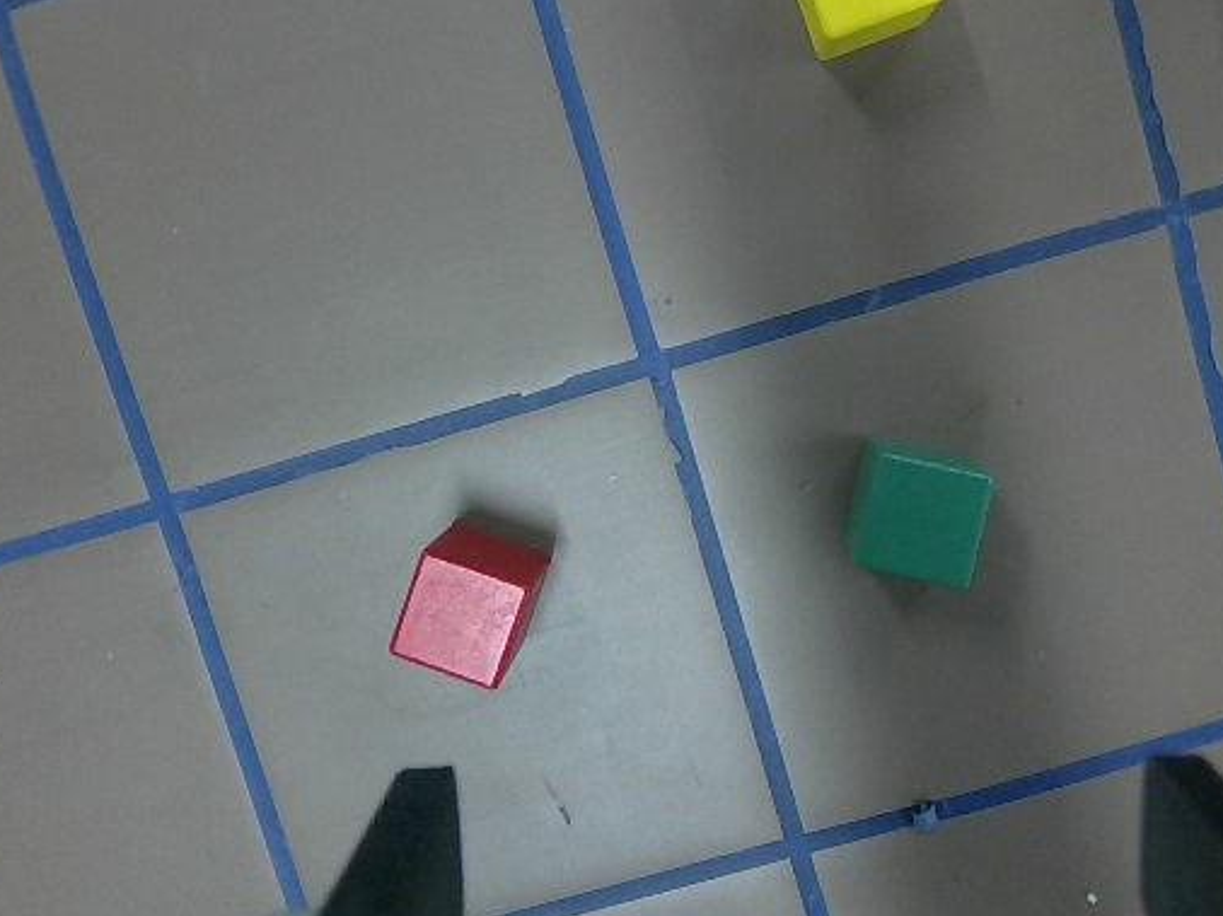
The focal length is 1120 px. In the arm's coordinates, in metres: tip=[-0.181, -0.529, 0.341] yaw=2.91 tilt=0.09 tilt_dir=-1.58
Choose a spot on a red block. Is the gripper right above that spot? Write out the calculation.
Red block: at (474, 586)
Going straight down, the gripper lands at: (754, 490)
Gap right in the picture ≈ -0.118 m
Gap up in the picture ≈ -0.032 m
Picture right, in the arm's axes = (cos(yaw), sin(yaw)) = (cos(2.91), sin(2.91)) = (-0.973, 0.230)
Picture up, in the arm's axes = (-sin(yaw), cos(yaw)) = (-0.230, -0.973)
Move = gap right × picture right + gap up × picture up = -0.118 × (-0.973, 0.230) + (-0.032) × (-0.230, -0.973) = (0.122, 0.004) m
Goal = tip + move = (-0.181, -0.529) + (0.122, 0.004) = (-0.059, -0.525) m
Length of the move = √(0.122² + 0.004²) = 0.122 m
Lined up (within 0.02 m)? 0.122 ≥ 0.02, so no
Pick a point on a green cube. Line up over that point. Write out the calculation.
Green cube: at (922, 506)
Going straight down, the gripper lands at: (754, 490)
Gap right in the picture ≈ 0.067 m
Gap up in the picture ≈ -0.002 m
Picture right, in the arm's axes = (cos(yaw), sin(yaw)) = (cos(2.91), sin(2.91)) = (-0.973, 0.230)
Picture up, in the arm's axes = (-sin(yaw), cos(yaw)) = (-0.230, -0.973)
Move = gap right × picture right + gap up × picture up = 0.067 × (-0.973, 0.230) + (-0.002) × (-0.230, -0.973) = (-0.065, 0.017) m
Goal = tip + move = (-0.181, -0.529) + (-0.065, 0.017) = (-0.246, -0.512) m
Length of the move = √((-0.065)² + 0.017²) = 0.067 m
Lined up before moving (within 0.02 m)? 0.067 ≥ 0.02, so no
